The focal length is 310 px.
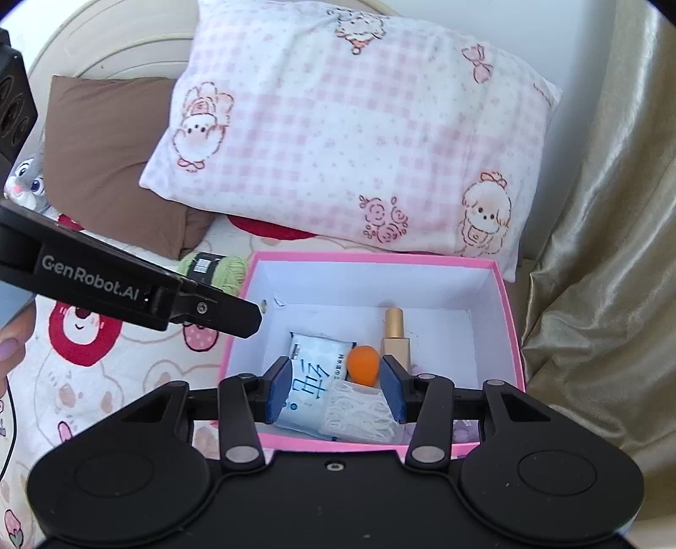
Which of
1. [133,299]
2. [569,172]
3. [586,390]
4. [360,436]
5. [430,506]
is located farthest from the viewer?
[569,172]

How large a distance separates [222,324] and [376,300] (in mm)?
298

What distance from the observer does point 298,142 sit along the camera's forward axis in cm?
42.8

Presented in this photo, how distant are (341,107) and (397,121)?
0.274 ft

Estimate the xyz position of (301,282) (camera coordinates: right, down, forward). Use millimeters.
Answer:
(-41, -14, 394)

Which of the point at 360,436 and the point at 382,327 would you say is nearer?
the point at 360,436

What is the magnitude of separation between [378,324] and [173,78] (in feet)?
2.114

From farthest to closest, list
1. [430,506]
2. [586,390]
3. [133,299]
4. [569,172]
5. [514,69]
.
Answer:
[569,172], [586,390], [514,69], [133,299], [430,506]

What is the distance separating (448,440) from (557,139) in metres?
0.705

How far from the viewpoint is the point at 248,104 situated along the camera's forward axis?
1.284 feet

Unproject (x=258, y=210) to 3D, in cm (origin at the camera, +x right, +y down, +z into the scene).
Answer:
(-11.8, -13.1, 47.2)

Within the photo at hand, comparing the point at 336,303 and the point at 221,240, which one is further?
the point at 221,240

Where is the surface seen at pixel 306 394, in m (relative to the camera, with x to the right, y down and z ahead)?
(-0.031, 0.113, 0.341)

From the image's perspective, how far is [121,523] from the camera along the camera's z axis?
0.105 ft

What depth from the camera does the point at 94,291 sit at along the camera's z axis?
7.2cm

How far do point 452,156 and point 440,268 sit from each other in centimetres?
18.9

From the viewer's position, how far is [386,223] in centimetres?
45.3

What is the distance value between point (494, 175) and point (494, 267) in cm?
18.4

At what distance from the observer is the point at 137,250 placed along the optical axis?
0.518m

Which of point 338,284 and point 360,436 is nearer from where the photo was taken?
point 360,436

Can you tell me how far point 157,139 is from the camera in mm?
457

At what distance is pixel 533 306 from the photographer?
1.891 feet

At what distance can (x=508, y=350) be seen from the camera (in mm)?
281
